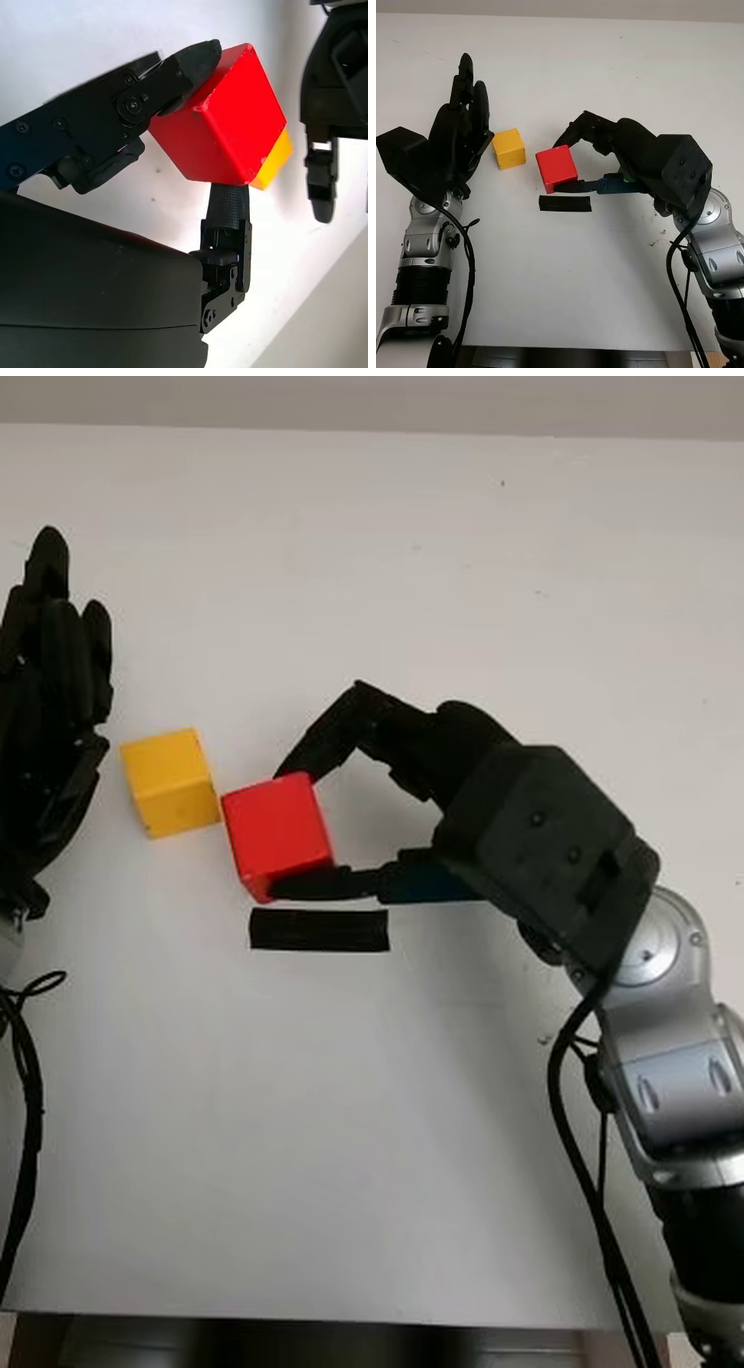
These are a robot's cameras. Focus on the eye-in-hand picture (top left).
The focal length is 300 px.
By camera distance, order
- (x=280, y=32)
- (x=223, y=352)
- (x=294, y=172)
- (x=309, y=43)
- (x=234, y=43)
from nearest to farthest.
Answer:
(x=234, y=43), (x=280, y=32), (x=309, y=43), (x=294, y=172), (x=223, y=352)

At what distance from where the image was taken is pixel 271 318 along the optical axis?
58.5 cm

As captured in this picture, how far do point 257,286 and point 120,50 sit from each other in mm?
417

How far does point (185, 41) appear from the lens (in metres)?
0.224

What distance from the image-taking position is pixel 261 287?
494mm

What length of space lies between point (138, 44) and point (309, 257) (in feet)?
1.803

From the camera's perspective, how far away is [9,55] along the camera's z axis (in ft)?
0.505

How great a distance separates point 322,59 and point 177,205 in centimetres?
17.1

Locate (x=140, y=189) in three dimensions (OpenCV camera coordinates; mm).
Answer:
(-36, 5, 246)

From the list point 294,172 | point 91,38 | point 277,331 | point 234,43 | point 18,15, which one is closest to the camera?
point 18,15

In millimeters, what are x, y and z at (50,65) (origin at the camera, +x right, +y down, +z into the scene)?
(-76, -67, 168)

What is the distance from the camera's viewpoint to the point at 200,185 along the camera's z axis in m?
0.297

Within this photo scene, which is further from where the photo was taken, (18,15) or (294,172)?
(294,172)

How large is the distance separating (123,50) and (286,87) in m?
0.205

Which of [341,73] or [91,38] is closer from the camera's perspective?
[91,38]

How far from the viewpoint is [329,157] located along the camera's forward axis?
0.301 meters

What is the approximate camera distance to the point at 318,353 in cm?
86.4

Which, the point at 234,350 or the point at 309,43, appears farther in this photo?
the point at 234,350

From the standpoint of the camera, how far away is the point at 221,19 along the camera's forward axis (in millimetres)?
238

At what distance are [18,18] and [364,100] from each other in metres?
0.231

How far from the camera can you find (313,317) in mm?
772

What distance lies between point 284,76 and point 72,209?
10.01 inches

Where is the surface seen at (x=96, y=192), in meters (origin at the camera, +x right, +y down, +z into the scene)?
(-0.064, 0.006, 0.219)
